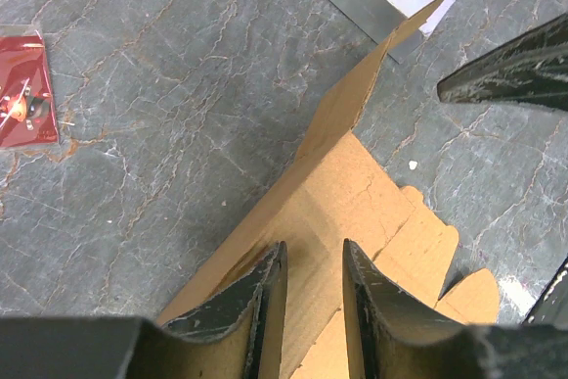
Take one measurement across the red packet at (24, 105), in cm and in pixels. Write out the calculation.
True span ≈ 5.8 cm
Endpoints: (16, 36), (29, 145)
Span in the image = √((29 - 16)² + (145 - 36)²) = 110 px
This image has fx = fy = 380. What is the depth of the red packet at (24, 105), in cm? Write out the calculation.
Distance = focal length × true span / span in the image = 380 × 5.8 / 110 = 20.0 cm
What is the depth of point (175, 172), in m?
0.225
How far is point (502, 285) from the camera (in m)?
0.292
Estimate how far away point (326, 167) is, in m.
0.160
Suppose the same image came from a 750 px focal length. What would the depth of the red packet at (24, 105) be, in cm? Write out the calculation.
Distance = focal length × true span / span in the image = 750 × 5.8 / 110 = 39.5 cm
